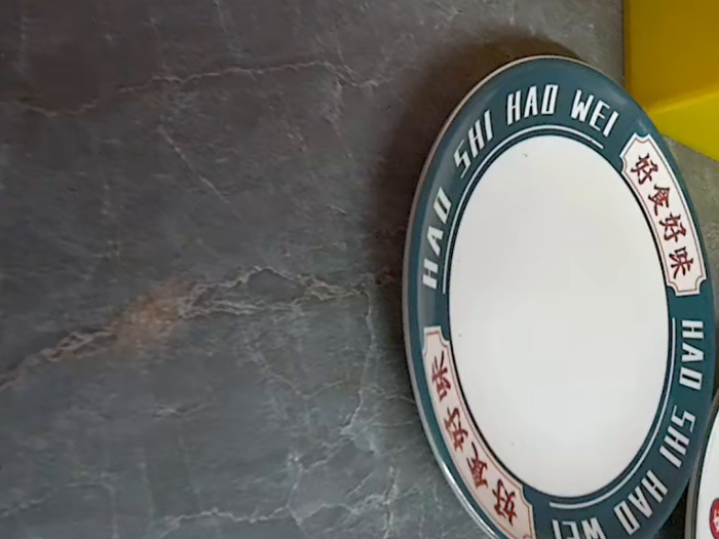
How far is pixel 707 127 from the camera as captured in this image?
30.5 centimetres

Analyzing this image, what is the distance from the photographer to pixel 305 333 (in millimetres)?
217

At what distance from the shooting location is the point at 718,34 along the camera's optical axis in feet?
0.87

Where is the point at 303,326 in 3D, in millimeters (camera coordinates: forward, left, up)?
(217, 13, -15)

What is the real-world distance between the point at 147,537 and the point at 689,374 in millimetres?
226

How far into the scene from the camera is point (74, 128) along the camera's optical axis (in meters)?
0.19

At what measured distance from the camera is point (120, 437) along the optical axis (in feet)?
0.62

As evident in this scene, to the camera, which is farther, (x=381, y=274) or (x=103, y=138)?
(x=381, y=274)

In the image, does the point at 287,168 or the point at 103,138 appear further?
the point at 287,168

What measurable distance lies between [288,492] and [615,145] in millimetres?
187

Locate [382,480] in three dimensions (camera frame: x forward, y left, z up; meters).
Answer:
(0.226, -0.010, -0.061)

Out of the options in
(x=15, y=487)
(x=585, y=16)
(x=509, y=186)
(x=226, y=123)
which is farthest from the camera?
(x=585, y=16)

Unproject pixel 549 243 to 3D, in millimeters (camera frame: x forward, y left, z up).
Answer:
(267, -76, 9)

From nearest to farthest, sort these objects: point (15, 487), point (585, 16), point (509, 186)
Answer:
point (15, 487) < point (509, 186) < point (585, 16)

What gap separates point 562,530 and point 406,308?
0.10m

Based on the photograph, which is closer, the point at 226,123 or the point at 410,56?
the point at 226,123

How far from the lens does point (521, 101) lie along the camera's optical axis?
0.25m

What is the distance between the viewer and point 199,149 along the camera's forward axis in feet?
0.68

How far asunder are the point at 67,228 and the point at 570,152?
0.585 feet

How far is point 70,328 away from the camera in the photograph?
0.19 metres

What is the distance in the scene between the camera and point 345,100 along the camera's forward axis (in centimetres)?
23.1

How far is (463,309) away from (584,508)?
0.09m
